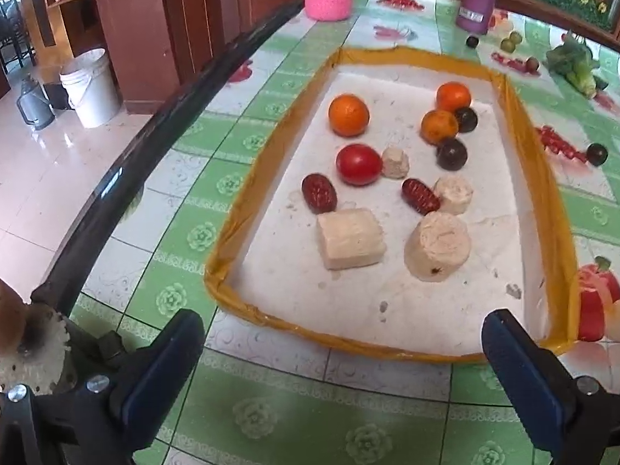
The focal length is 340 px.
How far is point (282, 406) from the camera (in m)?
0.146
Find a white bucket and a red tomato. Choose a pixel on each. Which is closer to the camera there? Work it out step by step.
White bucket: at (86, 77), depth: about 123.0 cm
Red tomato: at (357, 161), depth: about 22.5 cm
Compare the depths: 22.5 < 123.0
Closer: red tomato
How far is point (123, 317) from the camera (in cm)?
16.5
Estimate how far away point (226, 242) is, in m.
0.165
